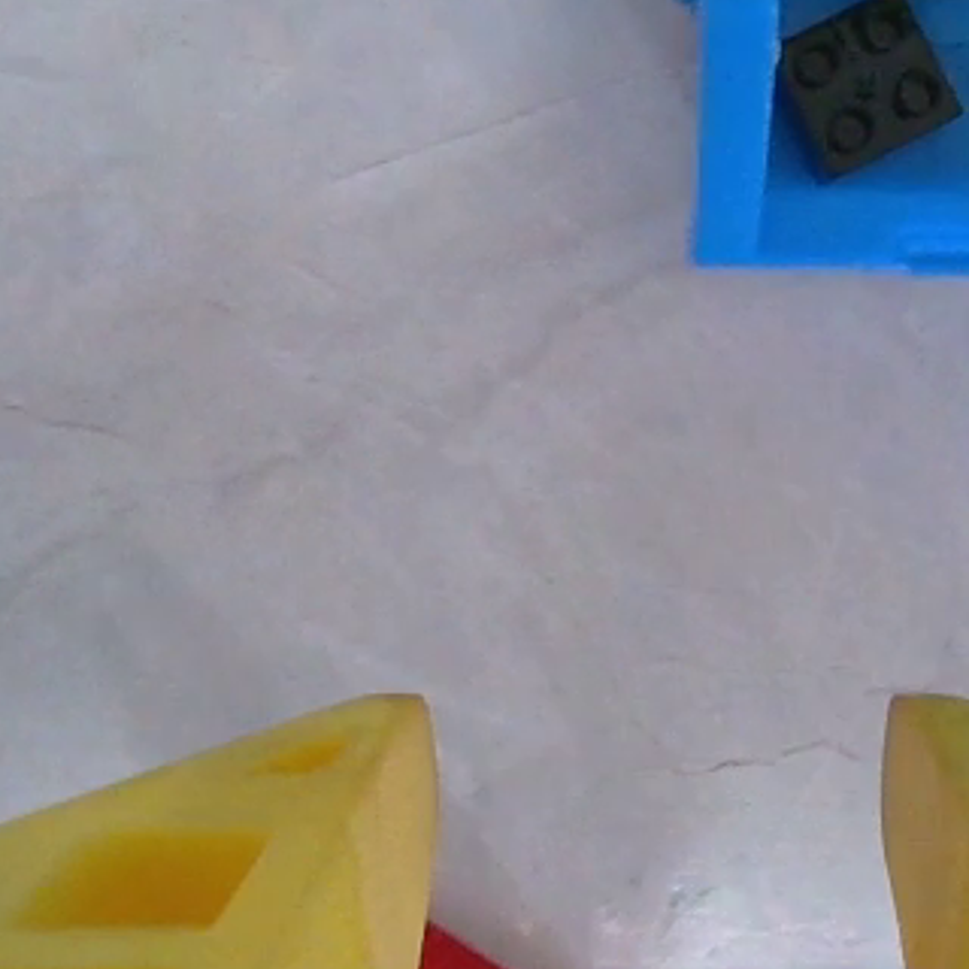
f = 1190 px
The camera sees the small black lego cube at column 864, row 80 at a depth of 25.7 centimeters.
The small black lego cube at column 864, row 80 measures 3.3 centimeters across.
